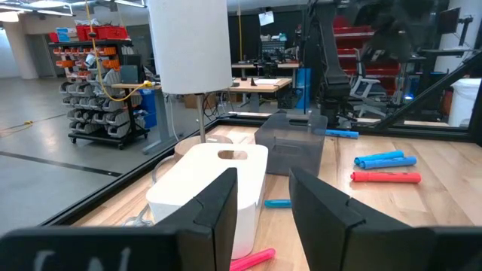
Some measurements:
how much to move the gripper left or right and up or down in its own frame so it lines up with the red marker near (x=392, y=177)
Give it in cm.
Right 26.8 cm / down 16.8 cm
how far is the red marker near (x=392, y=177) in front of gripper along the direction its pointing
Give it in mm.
304 mm
